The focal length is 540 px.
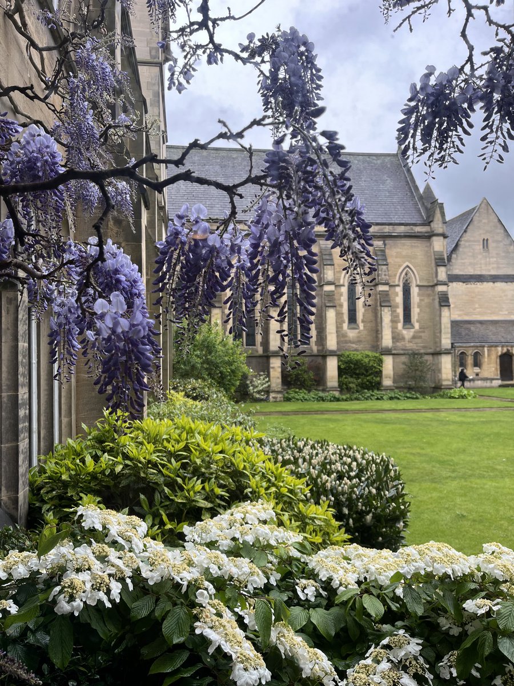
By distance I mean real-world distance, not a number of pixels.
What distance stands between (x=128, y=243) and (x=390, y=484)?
4396 millimetres

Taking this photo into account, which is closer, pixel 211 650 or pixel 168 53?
pixel 211 650

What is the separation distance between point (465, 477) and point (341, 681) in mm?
8299

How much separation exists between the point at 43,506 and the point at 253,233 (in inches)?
133

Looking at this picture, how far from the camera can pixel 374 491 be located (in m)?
5.63

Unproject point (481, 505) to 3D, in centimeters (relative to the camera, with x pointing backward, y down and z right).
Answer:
(-792, 239, 331)

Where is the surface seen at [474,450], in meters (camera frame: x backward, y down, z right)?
(-11.98, 2.40, 4.85)

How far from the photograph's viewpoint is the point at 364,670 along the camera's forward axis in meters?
2.11

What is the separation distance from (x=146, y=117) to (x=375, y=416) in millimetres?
15680

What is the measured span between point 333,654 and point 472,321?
128 feet

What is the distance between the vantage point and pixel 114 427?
5.00 meters

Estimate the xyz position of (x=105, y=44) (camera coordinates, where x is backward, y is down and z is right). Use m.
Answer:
(-3.80, -2.10, -1.07)

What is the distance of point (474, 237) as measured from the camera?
3991 cm

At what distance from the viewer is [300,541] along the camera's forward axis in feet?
10.1

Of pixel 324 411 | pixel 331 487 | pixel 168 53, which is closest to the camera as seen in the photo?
pixel 168 53

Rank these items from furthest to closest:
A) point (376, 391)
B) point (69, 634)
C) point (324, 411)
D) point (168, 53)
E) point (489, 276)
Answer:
point (489, 276)
point (376, 391)
point (324, 411)
point (168, 53)
point (69, 634)

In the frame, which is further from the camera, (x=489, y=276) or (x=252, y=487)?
(x=489, y=276)

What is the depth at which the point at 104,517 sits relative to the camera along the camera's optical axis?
2.47 metres

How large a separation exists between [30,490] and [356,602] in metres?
3.08

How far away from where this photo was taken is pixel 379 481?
5.84m

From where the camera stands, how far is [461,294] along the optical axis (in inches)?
1565

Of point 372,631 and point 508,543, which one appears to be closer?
point 372,631

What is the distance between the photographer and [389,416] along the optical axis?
1845 centimetres
